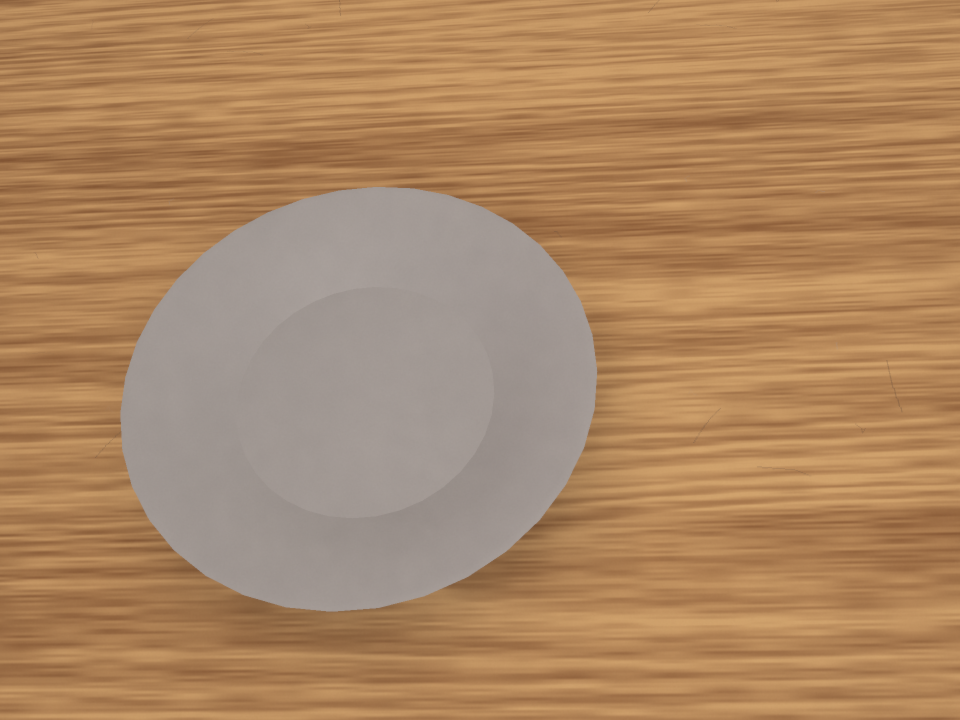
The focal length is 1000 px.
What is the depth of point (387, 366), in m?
0.374
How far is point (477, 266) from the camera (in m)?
0.383
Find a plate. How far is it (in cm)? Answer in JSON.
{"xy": [358, 399], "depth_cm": 36.8}
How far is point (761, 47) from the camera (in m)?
0.445
